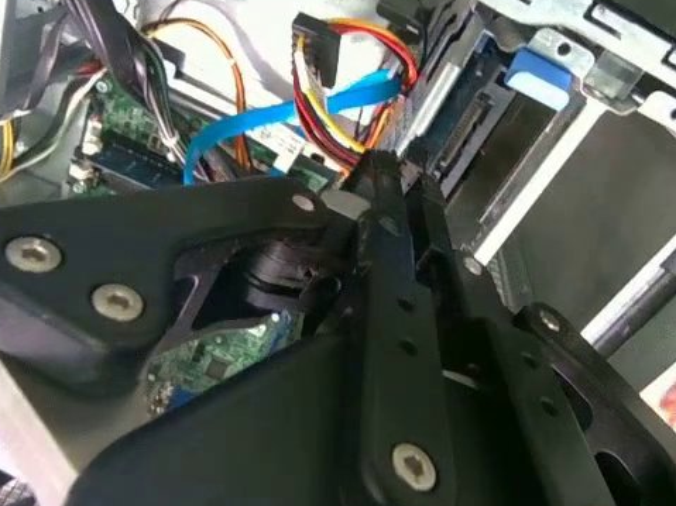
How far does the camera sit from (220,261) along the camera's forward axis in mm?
97

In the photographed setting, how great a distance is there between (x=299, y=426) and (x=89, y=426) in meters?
0.024

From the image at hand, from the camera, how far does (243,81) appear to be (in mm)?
288

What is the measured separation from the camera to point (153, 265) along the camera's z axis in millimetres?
79

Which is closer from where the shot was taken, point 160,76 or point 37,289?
point 37,289

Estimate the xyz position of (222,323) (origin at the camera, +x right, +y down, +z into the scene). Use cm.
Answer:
(-2.1, 1.3, 10.5)

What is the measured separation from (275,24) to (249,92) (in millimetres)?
42

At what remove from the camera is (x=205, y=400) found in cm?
6.9

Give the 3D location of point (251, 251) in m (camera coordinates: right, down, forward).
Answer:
(-0.016, 0.000, 0.105)

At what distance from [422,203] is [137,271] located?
0.082 metres

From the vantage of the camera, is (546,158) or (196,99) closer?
(546,158)

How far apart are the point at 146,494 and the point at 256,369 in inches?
0.92

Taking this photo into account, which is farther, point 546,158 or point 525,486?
point 546,158

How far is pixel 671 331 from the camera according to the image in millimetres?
162

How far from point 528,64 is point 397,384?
102 millimetres

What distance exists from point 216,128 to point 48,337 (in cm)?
14.6

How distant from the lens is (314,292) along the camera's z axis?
11.2cm

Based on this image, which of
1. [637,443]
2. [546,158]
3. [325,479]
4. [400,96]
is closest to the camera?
[325,479]

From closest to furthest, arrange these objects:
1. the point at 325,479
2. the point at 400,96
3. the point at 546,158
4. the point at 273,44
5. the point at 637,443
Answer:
the point at 325,479 < the point at 637,443 < the point at 546,158 < the point at 400,96 < the point at 273,44

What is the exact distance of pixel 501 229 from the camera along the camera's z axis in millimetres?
172

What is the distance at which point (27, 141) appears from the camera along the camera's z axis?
34.1 cm

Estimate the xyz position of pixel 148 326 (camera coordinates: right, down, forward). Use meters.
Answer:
(-0.023, 0.009, 0.070)

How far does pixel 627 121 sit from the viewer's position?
239mm
